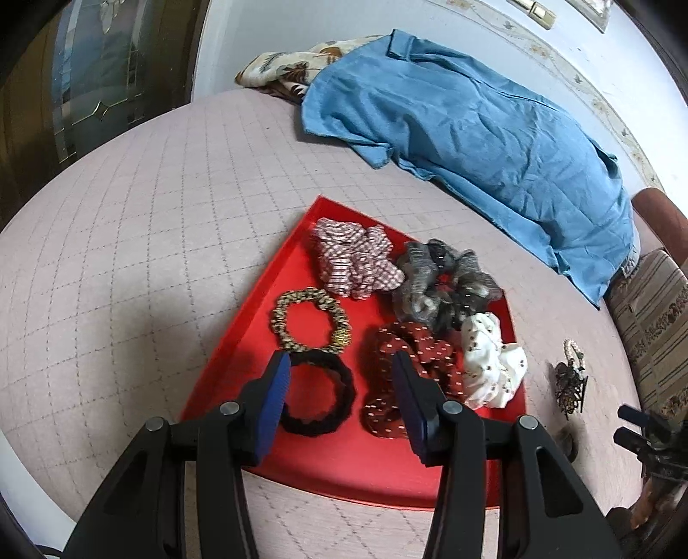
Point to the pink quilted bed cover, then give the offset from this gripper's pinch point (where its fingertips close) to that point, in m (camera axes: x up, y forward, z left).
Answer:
[151,215], offset (0.110, 0.081, 0.194)

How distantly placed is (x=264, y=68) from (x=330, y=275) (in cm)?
66.9

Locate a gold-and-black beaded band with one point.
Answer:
(280, 318)

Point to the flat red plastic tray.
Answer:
(241, 331)

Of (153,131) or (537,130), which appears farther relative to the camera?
(537,130)

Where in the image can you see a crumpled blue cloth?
(473, 129)

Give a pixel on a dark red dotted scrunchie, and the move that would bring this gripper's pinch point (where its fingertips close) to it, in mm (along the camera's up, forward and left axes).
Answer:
(387,344), offset (-3, 47, -32)

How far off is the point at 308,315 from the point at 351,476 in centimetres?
11.9

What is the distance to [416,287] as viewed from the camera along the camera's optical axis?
206 millimetres

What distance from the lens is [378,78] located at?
1.483ft

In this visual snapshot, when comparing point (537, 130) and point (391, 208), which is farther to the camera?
point (537, 130)

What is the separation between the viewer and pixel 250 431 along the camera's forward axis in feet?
0.223

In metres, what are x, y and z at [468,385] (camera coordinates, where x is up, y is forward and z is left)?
(-0.071, 0.169, -0.093)

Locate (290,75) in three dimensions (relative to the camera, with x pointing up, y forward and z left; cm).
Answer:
(49.5, 45.7, 11.9)

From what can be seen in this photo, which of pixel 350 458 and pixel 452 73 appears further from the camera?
pixel 452 73

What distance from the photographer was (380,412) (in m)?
0.161

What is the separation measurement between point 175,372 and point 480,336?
214 millimetres

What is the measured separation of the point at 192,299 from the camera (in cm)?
17.5

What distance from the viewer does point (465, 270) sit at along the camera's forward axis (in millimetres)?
218

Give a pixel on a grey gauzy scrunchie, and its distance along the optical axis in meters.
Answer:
(422,280), 0.210 meters

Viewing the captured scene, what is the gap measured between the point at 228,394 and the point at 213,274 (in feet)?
0.325

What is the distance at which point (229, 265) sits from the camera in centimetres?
20.6

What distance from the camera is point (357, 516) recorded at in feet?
0.389
